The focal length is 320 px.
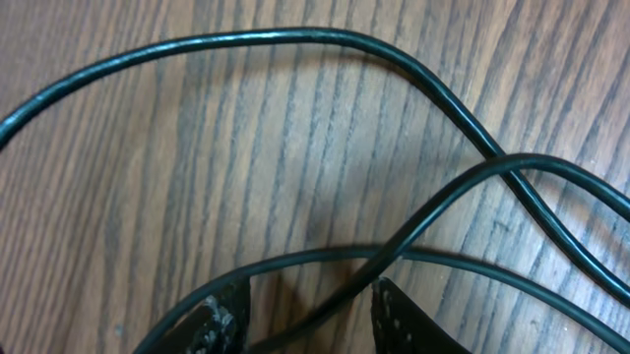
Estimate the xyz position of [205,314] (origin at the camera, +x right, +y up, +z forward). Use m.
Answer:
(-0.023, -0.029, 0.067)

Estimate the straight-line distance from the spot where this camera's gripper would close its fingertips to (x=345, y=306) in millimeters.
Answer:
22

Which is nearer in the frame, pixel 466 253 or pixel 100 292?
pixel 466 253

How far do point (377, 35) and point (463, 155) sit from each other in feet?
0.167

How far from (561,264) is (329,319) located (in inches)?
3.03

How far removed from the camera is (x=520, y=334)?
10.1cm

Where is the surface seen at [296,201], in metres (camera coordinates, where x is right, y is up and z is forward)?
(-0.007, -0.008, 0.115)

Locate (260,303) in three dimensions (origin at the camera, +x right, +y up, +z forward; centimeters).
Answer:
(-2.0, -4.6, 11.5)

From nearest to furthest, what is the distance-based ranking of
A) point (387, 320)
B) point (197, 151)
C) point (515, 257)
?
point (387, 320) → point (515, 257) → point (197, 151)

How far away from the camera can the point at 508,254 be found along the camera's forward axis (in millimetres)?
102

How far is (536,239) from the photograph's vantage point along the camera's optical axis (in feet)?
0.332

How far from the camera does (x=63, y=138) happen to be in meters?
0.132

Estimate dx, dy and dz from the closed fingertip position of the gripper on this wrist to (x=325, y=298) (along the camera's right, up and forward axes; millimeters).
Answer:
(4, -9, 16)

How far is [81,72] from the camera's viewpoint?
0.320ft

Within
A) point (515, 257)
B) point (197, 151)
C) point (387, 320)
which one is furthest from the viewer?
point (197, 151)

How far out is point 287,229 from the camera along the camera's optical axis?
0.377ft

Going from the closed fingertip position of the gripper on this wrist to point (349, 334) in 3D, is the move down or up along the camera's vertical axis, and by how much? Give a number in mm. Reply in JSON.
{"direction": "down", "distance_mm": 21}

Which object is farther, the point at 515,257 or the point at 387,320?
the point at 515,257

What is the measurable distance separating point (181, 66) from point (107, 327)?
0.108 meters

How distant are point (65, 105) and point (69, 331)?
9.3 centimetres

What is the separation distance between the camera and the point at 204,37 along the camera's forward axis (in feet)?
0.370

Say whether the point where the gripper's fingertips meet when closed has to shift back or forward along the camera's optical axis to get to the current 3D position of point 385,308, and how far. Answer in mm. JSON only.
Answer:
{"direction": "back", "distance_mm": 19}

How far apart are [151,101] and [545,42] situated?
0.143 m

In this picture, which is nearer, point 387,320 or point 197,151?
point 387,320

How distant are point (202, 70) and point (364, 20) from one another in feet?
0.209

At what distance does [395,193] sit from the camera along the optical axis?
0.109 m

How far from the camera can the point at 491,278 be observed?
0.103 metres
